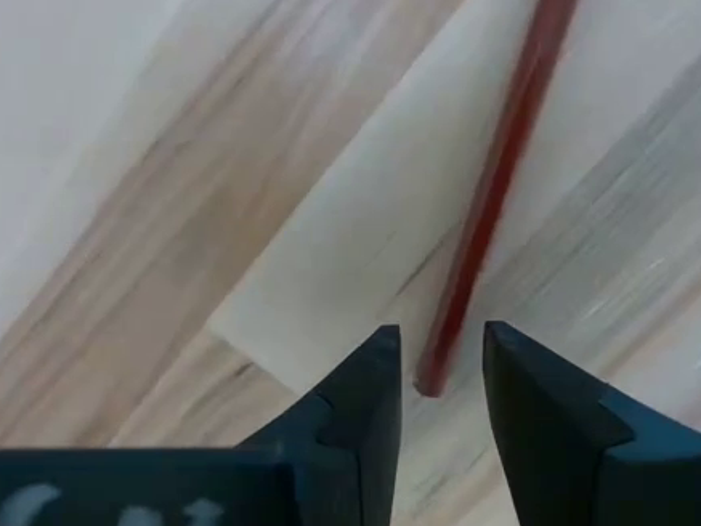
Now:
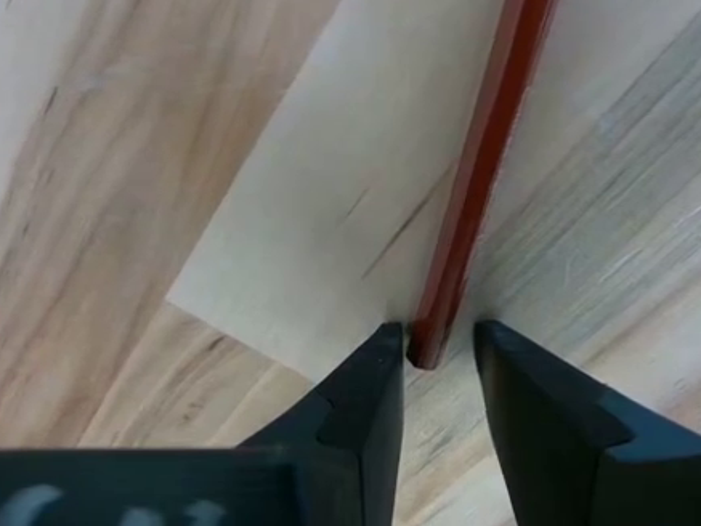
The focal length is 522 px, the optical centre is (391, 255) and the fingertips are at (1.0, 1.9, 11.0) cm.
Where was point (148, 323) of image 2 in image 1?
[184, 347]
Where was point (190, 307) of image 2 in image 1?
[225, 334]
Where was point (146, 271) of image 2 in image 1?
[191, 300]
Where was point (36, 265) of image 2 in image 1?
[96, 289]
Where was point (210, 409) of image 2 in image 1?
[226, 437]
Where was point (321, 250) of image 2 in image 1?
[346, 289]
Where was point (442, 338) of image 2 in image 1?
[447, 366]
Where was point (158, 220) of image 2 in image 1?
[211, 257]
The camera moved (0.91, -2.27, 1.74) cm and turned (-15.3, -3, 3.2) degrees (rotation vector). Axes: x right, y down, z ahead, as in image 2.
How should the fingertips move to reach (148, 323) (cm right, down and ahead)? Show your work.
Same point in image 1: (184, 347)
Lens distortion: small
With the camera's turn undone = (184, 347) rotated by (15.3, 3, -3.2) degrees = (219, 216)
Disparity in y = 216 - 323 = -107 px
Pixels from centre = 216 - 255 = -39 px
Depth = (focal length * move down - pixels from centre * move ahead) / disparity = (522 * (-2.27) - (-39) * 1.74) / (-107) = (-1184.94 - (-67.86)) / (-107) = -1117.08 / (-107) = 10.4 cm
Right of the camera = (x - centre x) * depth / focal length = (148 - 391) * 10.4 / 522 = -4.8 cm
Down from the camera = (y - centre y) * depth / focal length = (323 - 255) * 10.4 / 522 = 1.4 cm
Offset = (right, down, depth) - fingertips = (-4.8, 1.4, 10.4) - (1.0, 1.9, 11.0) = (-5.8, -0.5, -0.6) cm
Between the fingers? no
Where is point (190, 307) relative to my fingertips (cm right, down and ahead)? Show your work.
Same point in image 1: (225, 334)
Lens distortion: small
With the camera's turn undone = (225, 334) rotated by (15.3, 3, -3.2) degrees = (256, 202)
Disparity in y = 202 - 307 = -105 px
Pixels from centre = 202 - 255 = -53 px
Depth = (focal length * move down - pixels from centre * move ahead) / disparity = (522 * (-2.27) - (-53) * 1.74) / (-105) = (-1184.94 - (-92.22)) / (-105) = -1092.72 / (-105) = 10.4 cm
Right of the camera = (x - centre x) * depth / focal length = (190 - 391) * 10.4 / 522 = -4.0 cm
Down from the camera = (y - centre y) * depth / focal length = (307 - 255) * 10.4 / 522 = 1.0 cm
Offset = (right, down, depth) - fingertips = (-4.0, 1.0, 10.4) - (1.0, 1.9, 11.0) = (-5.0, -0.9, -0.6) cm
Between the fingers? no
